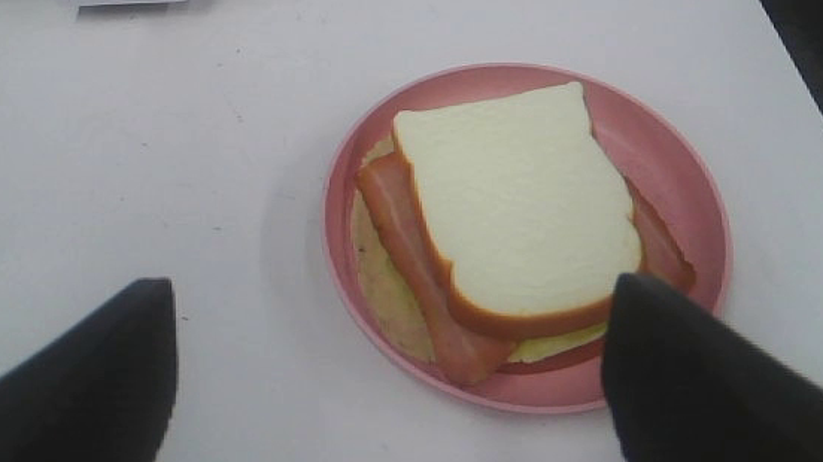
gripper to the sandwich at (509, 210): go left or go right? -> right
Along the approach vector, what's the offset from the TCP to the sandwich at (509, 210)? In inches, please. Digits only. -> 8.7
